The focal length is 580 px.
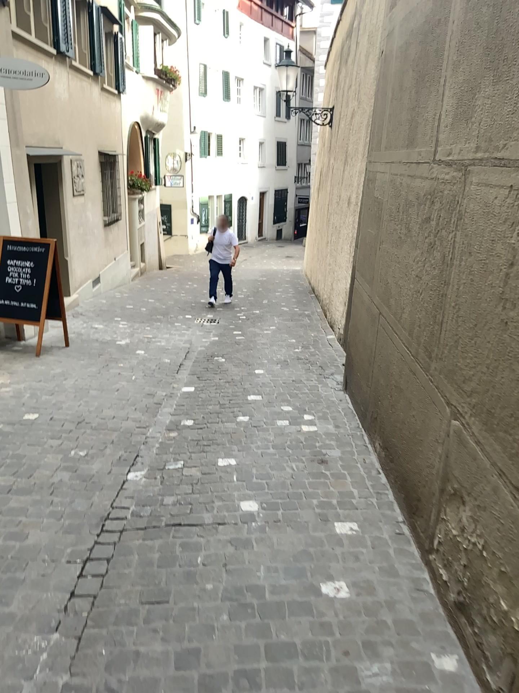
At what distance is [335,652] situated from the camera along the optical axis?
1.93m

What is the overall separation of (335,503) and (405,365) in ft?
2.60

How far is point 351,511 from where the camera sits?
112 inches

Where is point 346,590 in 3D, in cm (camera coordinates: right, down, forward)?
(34, 98, 226)

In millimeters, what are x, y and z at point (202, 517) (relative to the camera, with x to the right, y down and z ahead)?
(-269, 859, 2781)

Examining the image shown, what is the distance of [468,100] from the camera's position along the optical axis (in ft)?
7.14

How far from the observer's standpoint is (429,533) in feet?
7.74

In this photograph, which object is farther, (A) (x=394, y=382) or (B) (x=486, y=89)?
(A) (x=394, y=382)

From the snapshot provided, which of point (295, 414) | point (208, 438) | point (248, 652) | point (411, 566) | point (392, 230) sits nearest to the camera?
point (248, 652)

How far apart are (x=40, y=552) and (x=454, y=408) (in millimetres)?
1816

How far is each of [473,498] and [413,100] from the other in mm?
2182

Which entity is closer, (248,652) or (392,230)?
(248,652)

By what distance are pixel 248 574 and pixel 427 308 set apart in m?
1.38

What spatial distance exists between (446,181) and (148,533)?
6.66 ft

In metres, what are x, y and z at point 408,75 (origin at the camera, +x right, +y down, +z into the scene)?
(0.85, -1.49, 3.27)

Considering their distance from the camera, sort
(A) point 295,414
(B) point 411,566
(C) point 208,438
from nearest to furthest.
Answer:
(B) point 411,566 < (C) point 208,438 < (A) point 295,414

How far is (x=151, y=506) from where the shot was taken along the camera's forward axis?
9.43 feet

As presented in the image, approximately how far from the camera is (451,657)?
1901 mm

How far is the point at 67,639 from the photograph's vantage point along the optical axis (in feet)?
6.47

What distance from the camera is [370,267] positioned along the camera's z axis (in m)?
4.17

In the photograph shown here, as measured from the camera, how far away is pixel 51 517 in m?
2.74

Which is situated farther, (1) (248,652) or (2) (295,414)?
(2) (295,414)

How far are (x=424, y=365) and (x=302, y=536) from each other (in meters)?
0.95
